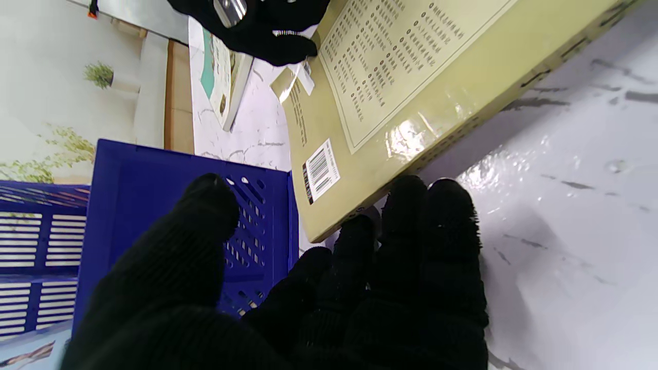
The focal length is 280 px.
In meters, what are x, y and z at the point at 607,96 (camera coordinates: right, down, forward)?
(0.087, -0.029, 0.082)

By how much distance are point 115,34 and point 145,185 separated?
3.221 ft

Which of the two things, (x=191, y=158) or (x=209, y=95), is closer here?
(x=191, y=158)

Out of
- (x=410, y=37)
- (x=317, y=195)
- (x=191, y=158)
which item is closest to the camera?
(x=410, y=37)

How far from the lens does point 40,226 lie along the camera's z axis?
1.049ft

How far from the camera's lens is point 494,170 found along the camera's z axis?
4.16 inches

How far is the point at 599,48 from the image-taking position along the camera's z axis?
84mm

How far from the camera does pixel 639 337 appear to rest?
7.2 centimetres

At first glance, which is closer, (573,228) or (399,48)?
(573,228)

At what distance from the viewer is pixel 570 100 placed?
0.089 m

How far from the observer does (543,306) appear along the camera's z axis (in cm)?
8.9

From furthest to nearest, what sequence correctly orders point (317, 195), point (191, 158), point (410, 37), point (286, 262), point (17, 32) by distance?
point (17, 32) → point (286, 262) → point (191, 158) → point (317, 195) → point (410, 37)

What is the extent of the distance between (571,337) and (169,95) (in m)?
0.976

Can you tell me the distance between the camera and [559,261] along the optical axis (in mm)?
88

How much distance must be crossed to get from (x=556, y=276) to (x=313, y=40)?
0.184 metres

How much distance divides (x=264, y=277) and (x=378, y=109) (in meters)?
0.130

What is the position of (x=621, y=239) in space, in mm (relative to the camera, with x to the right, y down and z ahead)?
(85, 13, 77)

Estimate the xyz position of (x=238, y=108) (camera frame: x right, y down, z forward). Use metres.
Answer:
(-0.097, -0.106, 0.345)

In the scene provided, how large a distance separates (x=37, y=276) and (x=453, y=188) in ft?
1.356

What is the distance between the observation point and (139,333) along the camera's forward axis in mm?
47

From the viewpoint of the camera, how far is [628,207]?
7.6 centimetres

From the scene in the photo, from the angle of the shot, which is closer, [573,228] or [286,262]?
[573,228]

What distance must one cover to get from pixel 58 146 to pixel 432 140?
2.465ft
